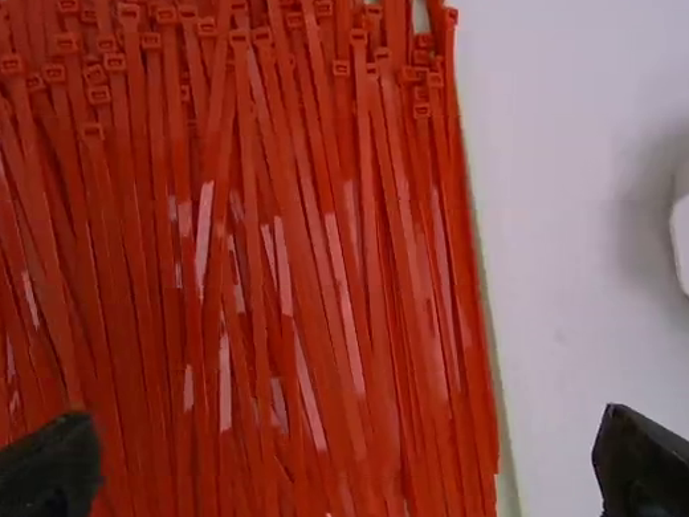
<question>For this image, determine the depth of the spot at pixel (x=81, y=349). In metres, please. Reply in plain English.</question>
<answer>0.229m from the camera.</answer>
<question>Compare the spot at pixel (x=612, y=293) with the spot at pixel (x=362, y=509): which one is closer to the camera? Reply in plain English.</question>
<answer>Going with the spot at pixel (x=362, y=509).</answer>
<question>Give the 3D distance separating the spot at pixel (x=16, y=92) and the spot at pixel (x=353, y=264). In metres, please. Reply in plain English.</question>
<answer>Around 0.168m, point to point.</answer>
<question>camera to the spot at pixel (x=16, y=92) distance pls
In metres, please. Reply in plain English.</question>
<answer>About 0.220m.</answer>
